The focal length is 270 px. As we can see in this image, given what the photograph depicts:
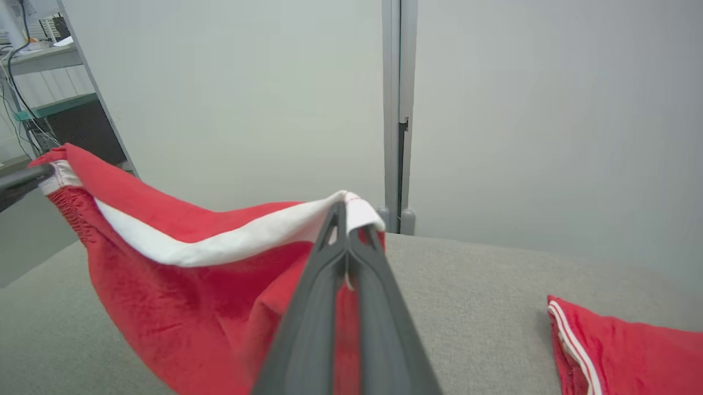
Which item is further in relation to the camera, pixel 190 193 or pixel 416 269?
pixel 190 193

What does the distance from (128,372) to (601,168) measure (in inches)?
34.72

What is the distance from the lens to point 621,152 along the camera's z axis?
54.0cm

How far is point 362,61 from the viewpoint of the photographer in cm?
61.2

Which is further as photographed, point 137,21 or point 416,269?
point 137,21

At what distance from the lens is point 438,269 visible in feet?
1.315

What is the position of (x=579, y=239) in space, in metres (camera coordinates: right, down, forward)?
(0.572, 0.113, 0.653)

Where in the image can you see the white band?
(351, 211)

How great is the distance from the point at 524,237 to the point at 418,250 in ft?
1.395

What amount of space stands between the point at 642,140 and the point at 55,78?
8.916ft

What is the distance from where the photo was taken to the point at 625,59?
1.537 ft

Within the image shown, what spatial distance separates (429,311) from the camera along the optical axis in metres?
0.332

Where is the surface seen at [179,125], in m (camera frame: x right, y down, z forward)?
(-0.548, -0.222, 0.858)

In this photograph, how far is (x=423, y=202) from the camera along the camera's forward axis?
2.413 ft

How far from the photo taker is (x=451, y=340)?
11.73 inches

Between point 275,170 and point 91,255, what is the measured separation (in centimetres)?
64.8

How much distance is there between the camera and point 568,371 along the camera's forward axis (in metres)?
0.253
